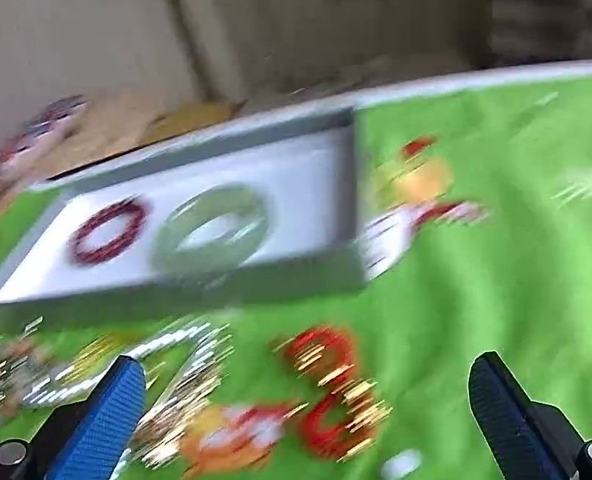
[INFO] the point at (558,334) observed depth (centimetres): 15.8
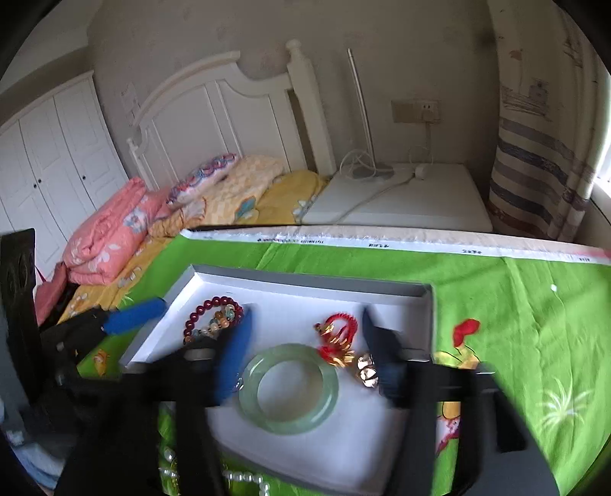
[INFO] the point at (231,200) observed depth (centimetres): 78.7
